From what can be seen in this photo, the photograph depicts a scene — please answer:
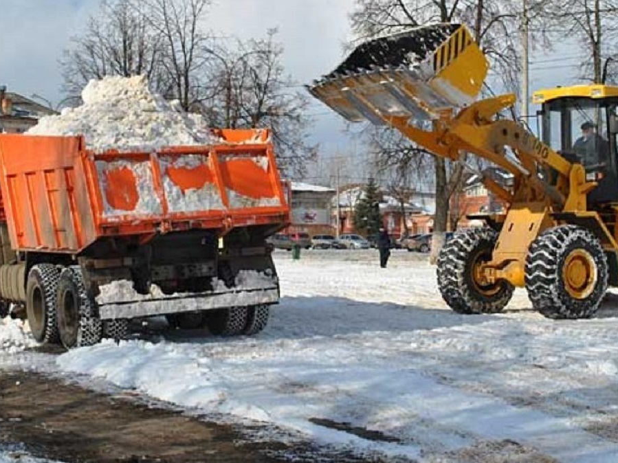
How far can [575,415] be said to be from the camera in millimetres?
7594

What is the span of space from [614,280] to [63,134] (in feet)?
25.8

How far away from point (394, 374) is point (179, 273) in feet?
11.4

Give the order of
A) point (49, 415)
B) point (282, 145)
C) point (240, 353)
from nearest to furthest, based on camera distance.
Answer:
point (49, 415), point (240, 353), point (282, 145)

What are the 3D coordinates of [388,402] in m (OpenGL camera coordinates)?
(0.61, -1.32, -8.08)

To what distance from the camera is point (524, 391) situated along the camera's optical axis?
8493 millimetres

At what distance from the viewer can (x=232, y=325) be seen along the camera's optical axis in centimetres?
1264

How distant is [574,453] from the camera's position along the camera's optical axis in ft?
21.3

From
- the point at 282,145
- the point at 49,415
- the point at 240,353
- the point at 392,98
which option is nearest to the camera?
the point at 49,415

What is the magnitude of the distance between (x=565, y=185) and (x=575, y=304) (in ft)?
6.16

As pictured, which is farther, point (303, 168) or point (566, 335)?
point (303, 168)

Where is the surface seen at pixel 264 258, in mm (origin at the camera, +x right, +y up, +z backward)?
(-525, -319, -12369)

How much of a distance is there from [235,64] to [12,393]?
2996 cm

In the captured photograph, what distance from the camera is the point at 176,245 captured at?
11.9 metres

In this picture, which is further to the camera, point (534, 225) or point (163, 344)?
point (534, 225)

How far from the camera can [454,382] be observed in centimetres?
892

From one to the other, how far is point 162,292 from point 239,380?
289cm

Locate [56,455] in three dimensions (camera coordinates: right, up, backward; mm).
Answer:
(-1614, -1432, -6725)

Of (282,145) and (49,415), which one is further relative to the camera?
(282,145)

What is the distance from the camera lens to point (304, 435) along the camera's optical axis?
7074mm

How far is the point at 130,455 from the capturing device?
672cm

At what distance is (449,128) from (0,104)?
56.8m

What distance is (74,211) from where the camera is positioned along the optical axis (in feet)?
37.0
